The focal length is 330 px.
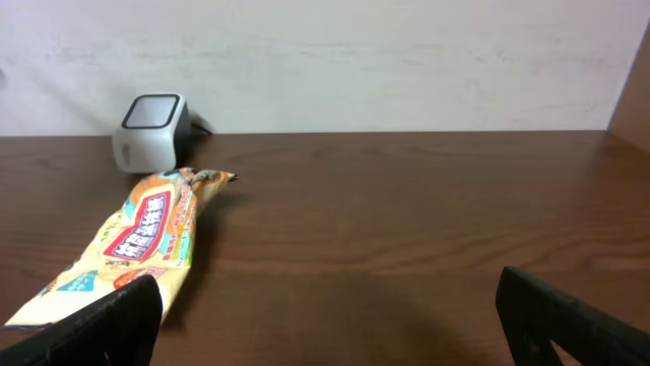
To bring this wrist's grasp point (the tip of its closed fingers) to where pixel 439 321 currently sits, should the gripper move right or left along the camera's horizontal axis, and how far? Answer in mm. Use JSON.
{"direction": "right", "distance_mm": 98}

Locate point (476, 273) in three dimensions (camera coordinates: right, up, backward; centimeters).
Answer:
(15.0, -8.9, -31.7)

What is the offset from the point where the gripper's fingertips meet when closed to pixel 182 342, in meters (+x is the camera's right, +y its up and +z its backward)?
(-0.110, -0.091, -0.163)

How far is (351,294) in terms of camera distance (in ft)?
0.974

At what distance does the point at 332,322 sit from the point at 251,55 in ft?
1.437

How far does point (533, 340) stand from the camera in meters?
0.083

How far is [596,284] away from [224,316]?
341 mm

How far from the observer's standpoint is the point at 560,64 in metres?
0.551

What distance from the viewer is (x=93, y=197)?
1.420 ft

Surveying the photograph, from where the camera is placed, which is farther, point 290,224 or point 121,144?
point 121,144

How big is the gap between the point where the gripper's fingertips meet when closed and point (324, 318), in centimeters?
19.7

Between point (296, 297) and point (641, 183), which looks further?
point (641, 183)

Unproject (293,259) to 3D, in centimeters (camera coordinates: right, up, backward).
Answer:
(-2.9, -7.9, -33.4)

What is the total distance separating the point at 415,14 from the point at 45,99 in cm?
64.7

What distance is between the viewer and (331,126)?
1.985 feet

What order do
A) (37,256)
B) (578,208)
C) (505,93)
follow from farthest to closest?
(505,93)
(578,208)
(37,256)

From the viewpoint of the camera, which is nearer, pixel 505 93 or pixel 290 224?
pixel 290 224

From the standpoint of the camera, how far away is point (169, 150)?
1.529 ft

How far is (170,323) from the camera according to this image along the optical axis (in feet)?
0.892

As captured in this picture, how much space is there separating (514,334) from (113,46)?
646 mm

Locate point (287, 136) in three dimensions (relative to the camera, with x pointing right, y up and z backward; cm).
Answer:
(-6.2, 8.1, -59.6)

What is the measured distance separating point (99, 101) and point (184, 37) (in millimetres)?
202

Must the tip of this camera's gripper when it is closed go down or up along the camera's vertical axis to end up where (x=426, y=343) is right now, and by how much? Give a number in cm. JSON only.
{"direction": "down", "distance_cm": 9.1}

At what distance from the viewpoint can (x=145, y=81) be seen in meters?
0.560

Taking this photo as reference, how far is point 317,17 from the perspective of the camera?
0.511m

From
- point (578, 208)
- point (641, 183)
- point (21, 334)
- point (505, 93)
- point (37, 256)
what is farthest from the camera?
point (505, 93)

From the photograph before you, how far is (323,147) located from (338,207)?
0.173 meters
